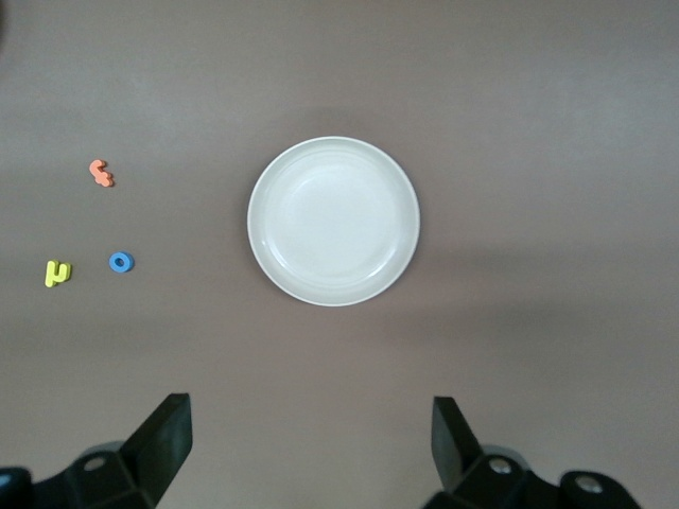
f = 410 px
> Locate the beige plate with one point.
(333,221)
> Range to the point at (351,237)?
19.7 in.
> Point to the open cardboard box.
There isn't an open cardboard box in this view.
> What is the direct line distance between the point at (550,67) and the point at (146,159)?
19.0 in.
